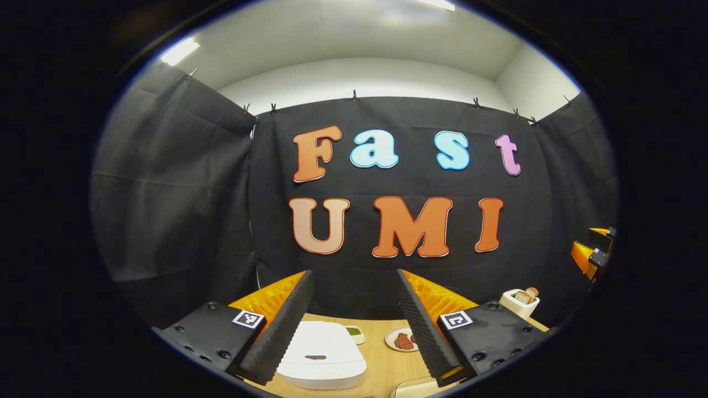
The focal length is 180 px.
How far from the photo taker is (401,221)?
2.424 feet

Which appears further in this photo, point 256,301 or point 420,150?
point 420,150

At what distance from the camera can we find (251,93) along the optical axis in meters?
1.097

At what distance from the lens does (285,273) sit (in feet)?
3.016

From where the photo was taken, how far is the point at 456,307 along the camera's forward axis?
2.82 inches

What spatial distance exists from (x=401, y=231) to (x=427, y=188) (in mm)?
243

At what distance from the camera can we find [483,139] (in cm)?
69.6

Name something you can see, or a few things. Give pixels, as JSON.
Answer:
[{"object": "wooden table", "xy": [381, 362]}, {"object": "white rice cooker", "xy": [321, 356]}]

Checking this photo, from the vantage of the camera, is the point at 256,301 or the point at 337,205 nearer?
the point at 256,301

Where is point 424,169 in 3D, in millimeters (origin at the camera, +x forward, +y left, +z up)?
(749, -328, 163)

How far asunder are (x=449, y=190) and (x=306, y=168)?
72.4 centimetres

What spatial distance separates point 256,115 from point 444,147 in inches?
51.92

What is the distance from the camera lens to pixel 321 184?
2.864 feet

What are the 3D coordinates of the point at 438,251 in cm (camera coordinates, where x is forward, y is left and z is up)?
(67.7, -37.3, -24.9)

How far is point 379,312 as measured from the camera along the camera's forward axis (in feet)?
2.327

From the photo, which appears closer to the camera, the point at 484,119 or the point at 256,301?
the point at 256,301

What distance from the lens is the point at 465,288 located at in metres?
0.596

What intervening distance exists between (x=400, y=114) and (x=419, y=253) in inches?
31.83
